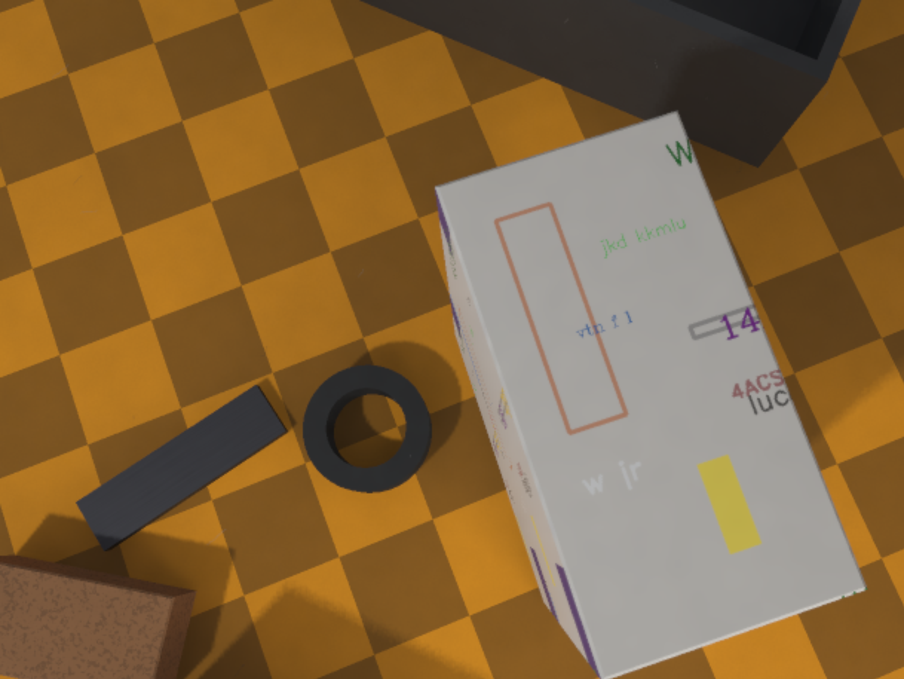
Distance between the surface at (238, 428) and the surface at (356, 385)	2.2 inches
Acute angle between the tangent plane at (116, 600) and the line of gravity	90°
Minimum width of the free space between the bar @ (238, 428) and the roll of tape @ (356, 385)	0.4 inches
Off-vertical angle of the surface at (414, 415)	90°
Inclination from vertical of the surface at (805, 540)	90°
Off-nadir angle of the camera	12°
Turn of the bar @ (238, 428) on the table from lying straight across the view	34°
